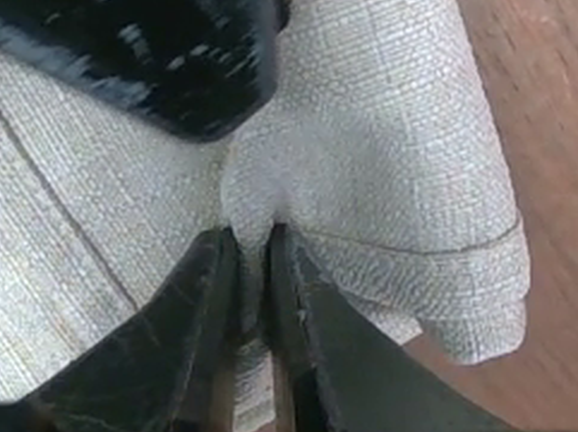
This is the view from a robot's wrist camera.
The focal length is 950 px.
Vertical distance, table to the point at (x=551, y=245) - 0.000 meters
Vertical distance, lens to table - 0.140 meters
